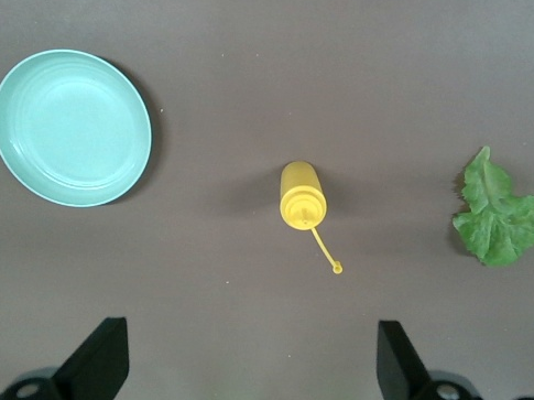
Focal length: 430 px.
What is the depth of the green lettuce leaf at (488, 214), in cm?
56.9
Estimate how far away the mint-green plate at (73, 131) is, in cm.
50.9
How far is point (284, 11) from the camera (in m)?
0.521
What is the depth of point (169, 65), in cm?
53.6
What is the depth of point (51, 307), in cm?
61.9
